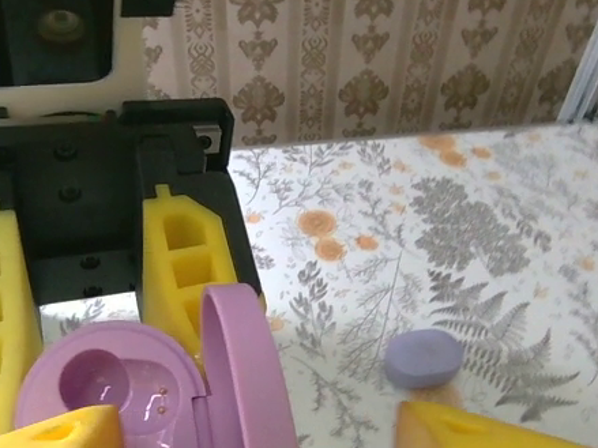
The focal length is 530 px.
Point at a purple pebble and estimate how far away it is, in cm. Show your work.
Location: (422, 357)
Opposite edges: (384, 359), (462, 359)
Size in pixels = 462 - 384 = 78 px
Real size ≈ 5.8 cm
Distance = focal length × real size / size in pixels = 530 × 5.8 / 78 = 39.4 cm
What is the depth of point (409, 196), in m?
0.58
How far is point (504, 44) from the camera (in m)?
0.69
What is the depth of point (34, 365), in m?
0.11
